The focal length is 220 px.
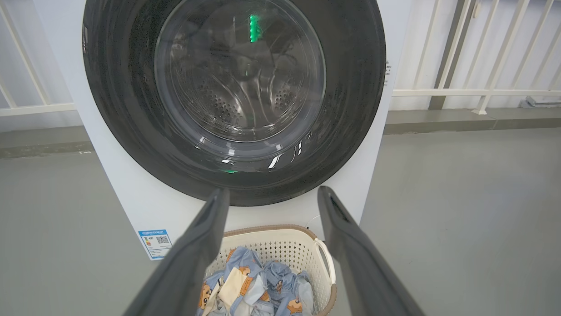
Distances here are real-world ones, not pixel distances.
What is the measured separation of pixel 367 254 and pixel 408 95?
1.509 meters

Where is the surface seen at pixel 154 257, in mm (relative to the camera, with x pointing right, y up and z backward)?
(-328, -260, -579)

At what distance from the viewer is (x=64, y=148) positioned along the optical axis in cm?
112.2

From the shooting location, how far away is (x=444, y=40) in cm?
121.2

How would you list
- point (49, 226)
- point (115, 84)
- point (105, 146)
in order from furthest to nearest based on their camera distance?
1. point (49, 226)
2. point (105, 146)
3. point (115, 84)

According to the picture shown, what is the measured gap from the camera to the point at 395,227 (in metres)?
0.696

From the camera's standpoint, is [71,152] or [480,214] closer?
[480,214]

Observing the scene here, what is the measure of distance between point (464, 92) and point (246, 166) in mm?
1519

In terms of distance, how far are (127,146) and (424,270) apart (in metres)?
0.736

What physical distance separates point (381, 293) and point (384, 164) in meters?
1.063

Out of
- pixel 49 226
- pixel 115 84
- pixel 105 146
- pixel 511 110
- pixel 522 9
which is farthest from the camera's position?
pixel 511 110

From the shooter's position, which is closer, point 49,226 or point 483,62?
point 49,226

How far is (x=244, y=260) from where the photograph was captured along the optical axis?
0.485 metres

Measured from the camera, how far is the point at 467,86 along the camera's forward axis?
1.317 m

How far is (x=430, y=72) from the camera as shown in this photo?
130.5cm

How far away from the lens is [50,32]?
31.4 cm

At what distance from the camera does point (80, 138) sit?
3.721ft

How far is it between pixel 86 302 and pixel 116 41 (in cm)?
58.6

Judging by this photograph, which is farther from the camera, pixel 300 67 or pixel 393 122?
pixel 393 122

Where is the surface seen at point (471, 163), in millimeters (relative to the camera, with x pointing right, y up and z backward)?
(880, -24, -1010)

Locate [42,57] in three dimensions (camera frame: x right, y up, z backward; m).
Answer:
(-1.098, 0.466, -0.962)

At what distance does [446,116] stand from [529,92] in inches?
22.18

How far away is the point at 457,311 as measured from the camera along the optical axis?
0.481 metres
